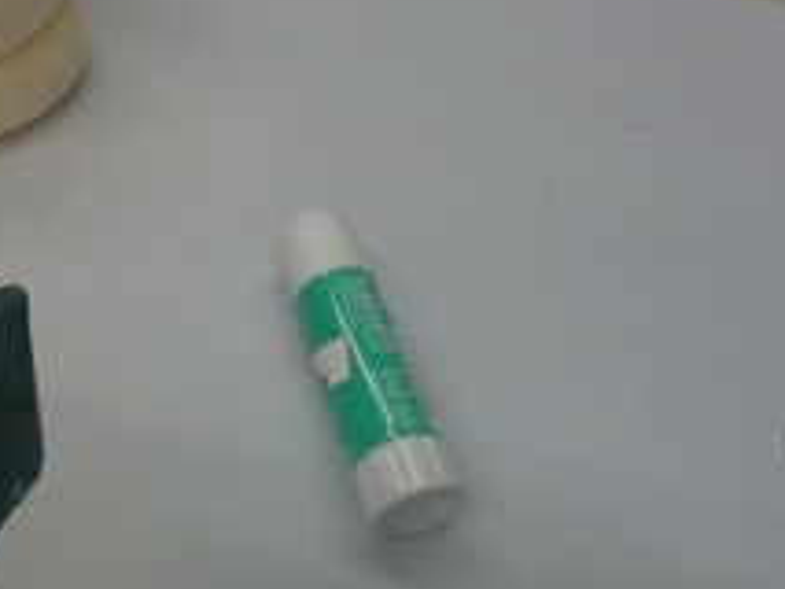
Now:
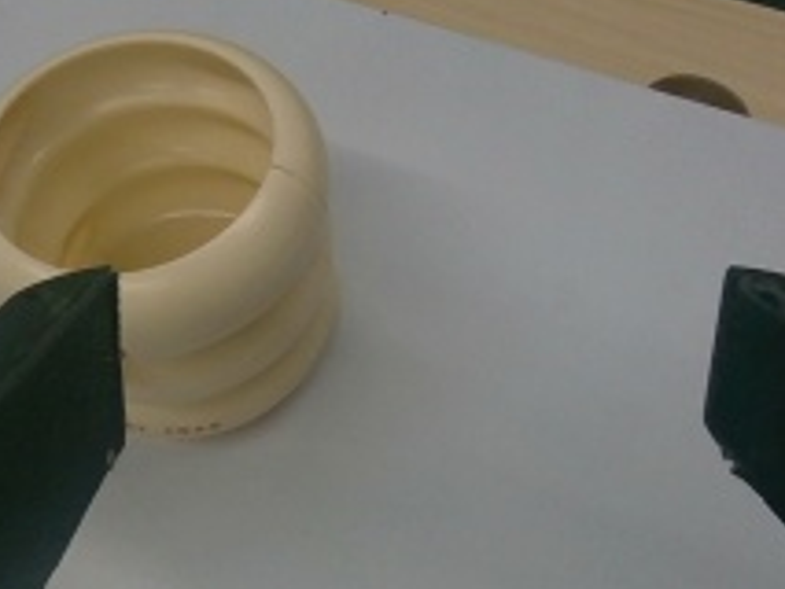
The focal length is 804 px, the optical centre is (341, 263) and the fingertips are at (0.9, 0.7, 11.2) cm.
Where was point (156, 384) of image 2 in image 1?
out of view
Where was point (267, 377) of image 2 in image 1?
[18, 59]
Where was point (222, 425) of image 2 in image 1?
out of view
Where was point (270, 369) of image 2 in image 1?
[19, 51]
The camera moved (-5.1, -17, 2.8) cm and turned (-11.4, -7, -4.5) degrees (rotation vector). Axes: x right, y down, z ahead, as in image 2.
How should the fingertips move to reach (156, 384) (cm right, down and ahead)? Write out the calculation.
Match in image 1: out of view, so can't triangulate
Depth ≈ 21.9 cm
Right of the camera = (x - centre x) * depth / focal length = (156 - 341) * 21.9 / 804 = -5.0 cm
Down from the camera = (y - centre y) * depth / focal length = (384 - 263) * 21.9 / 804 = 3.3 cm
Offset = (right, down, depth) - fingertips = (-5.0, 3.3, 21.9) - (0.9, 0.7, 11.2) = (-5.9, 2.6, 10.7) cm
Between the fingers? no
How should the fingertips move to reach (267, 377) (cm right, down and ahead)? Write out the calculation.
Match in image 1: (18, 59)
Lens distortion: small
Corrected for the turn = (18, 59) rotated by (11.4, 7, 4.5) degrees = (131, -133)
Parallax in y = -133 - 377 = -510 px
Pixels from centre = -133 - 263 = -396 px
Depth = (focal length * move down - pixels from centre * move ahead) / parallax = (804 * (-17) - (-396) * 2.8) / (-510) = (-13668 - (-1108.8)) / (-510) = -12559.2 / (-510) = 24.6 cm
Right of the camera = (x - centre x) * depth / focal length = (267 - 341) * 24.6 / 804 = -2.3 cm
Down from the camera = (y - centre y) * depth / focal length = (377 - 263) * 24.6 / 804 = 3.5 cm
Offset = (right, down, depth) - fingertips = (-2.3, 3.5, 24.6) - (0.9, 0.7, 11.2) = (-3.2, 2.8, 13.4) cm
Between the fingers? no
